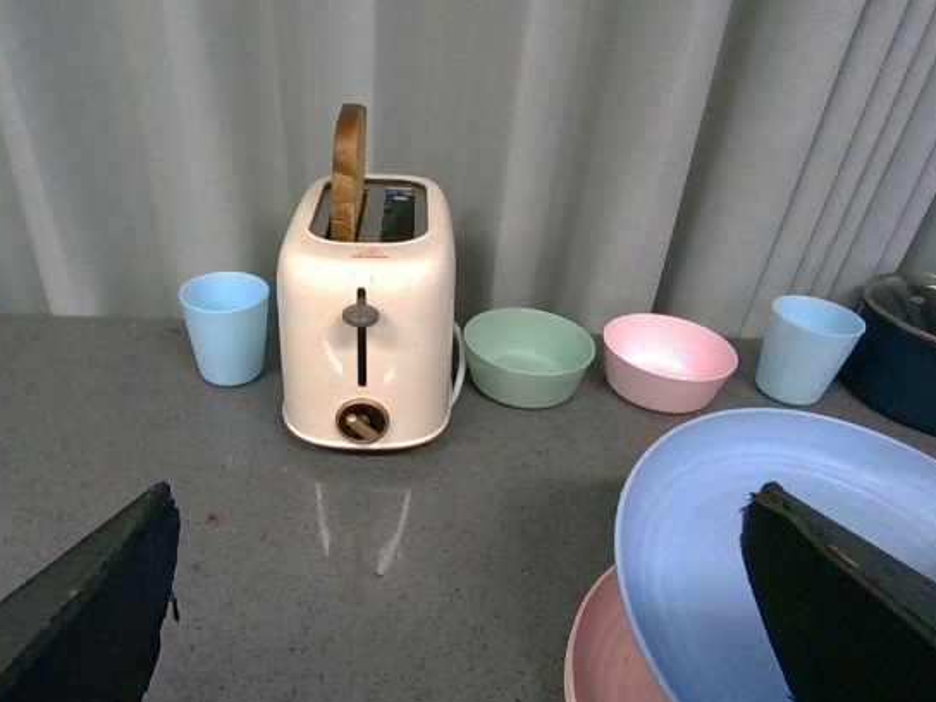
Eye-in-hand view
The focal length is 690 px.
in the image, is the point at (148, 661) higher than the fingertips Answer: no
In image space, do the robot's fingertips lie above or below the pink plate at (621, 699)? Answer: above
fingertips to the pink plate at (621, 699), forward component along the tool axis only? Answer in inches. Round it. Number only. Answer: 6
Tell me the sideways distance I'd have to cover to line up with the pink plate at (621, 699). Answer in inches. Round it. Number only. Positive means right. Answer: 4
